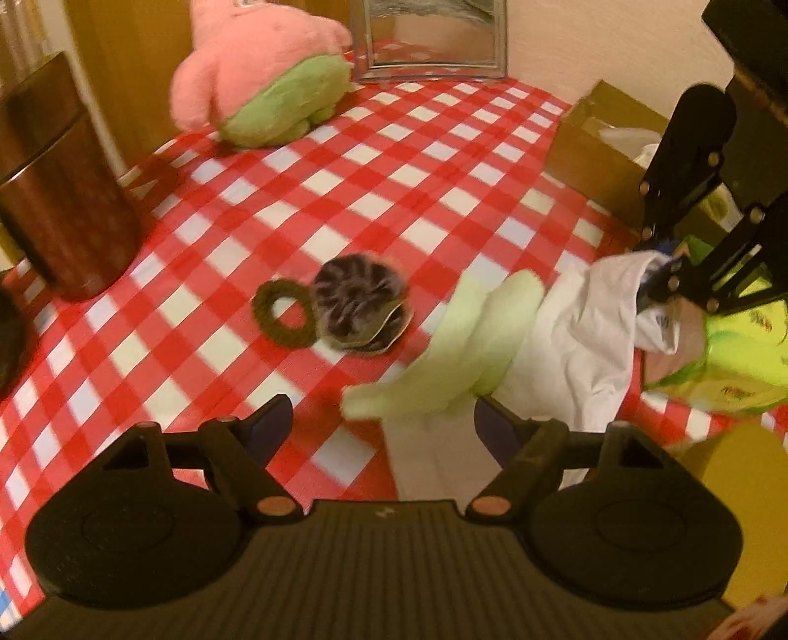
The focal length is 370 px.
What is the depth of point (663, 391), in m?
0.198
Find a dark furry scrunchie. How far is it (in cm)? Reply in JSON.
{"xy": [361, 305], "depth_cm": 21.4}
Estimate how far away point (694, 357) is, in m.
0.160
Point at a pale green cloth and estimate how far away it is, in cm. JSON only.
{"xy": [458, 344], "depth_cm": 22.5}
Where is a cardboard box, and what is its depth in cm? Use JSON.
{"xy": [596, 142], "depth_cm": 26.4}
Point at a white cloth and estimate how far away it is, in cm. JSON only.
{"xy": [580, 339], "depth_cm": 18.4}
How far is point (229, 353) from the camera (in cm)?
22.6
